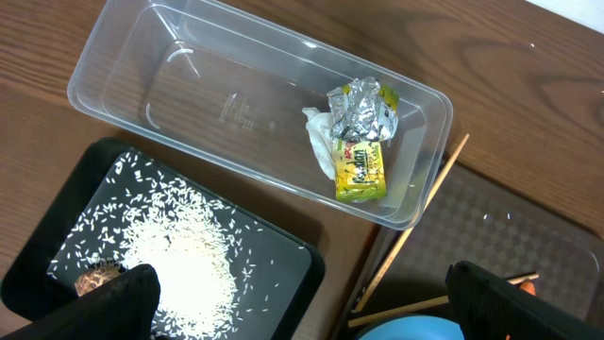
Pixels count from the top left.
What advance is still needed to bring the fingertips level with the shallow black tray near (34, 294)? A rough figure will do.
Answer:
It's 0.15 meters.
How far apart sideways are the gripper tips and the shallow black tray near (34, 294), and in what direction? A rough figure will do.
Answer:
0.28 meters left to line up with the shallow black tray near (34, 294).
